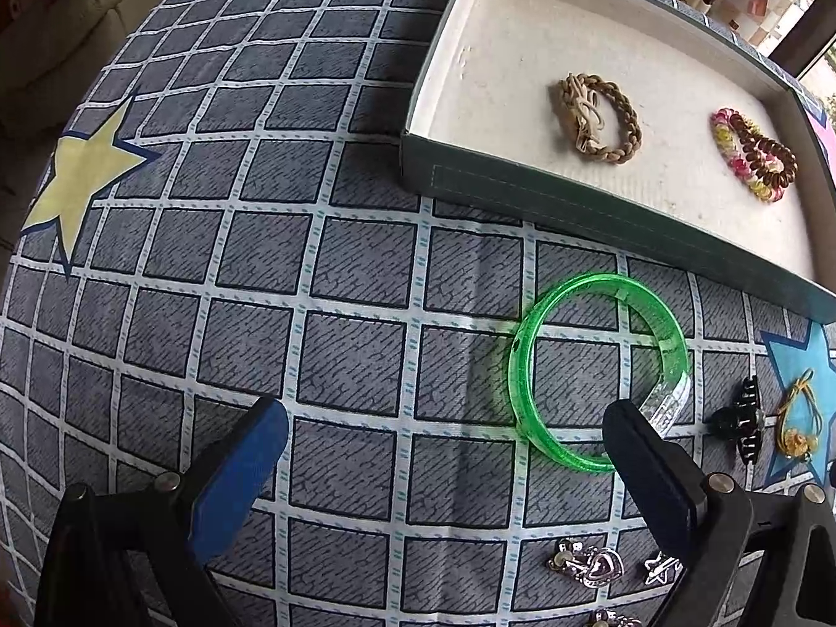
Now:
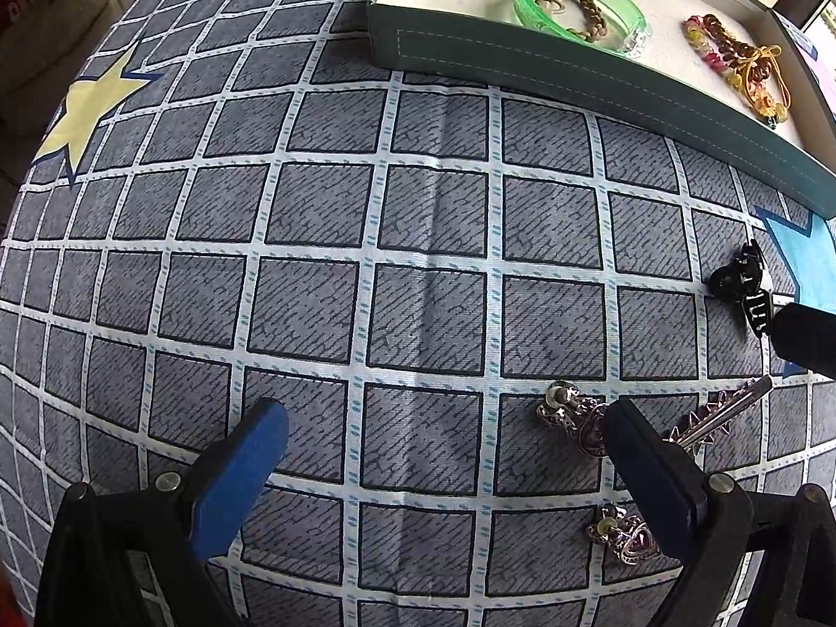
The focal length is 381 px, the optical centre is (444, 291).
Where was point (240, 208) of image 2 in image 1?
[266, 358]
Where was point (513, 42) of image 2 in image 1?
[553, 190]
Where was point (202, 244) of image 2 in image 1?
[227, 392]
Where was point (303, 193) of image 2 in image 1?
[334, 351]
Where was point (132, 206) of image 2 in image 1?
[142, 327]
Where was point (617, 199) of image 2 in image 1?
[638, 352]
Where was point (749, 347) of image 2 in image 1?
[735, 471]
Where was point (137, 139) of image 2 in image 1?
[137, 239]
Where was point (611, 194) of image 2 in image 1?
[633, 348]
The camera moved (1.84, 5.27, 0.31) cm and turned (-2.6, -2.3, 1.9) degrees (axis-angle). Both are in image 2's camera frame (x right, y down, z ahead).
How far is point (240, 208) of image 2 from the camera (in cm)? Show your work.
Same point in image 1: (266, 358)
Lens distortion: too large to triangulate
Depth by eye ~ 12.9 cm
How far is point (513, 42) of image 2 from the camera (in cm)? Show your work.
Same point in image 1: (553, 190)
Lens distortion: too large to triangulate
Depth by eye ~ 12.1 cm
